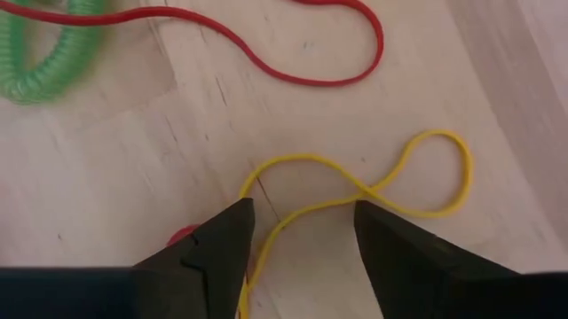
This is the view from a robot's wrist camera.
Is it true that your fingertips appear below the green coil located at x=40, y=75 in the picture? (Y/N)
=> Y.
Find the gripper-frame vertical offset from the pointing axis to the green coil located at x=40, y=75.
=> 1.9 inches up.
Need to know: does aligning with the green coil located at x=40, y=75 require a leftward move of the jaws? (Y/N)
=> Y.
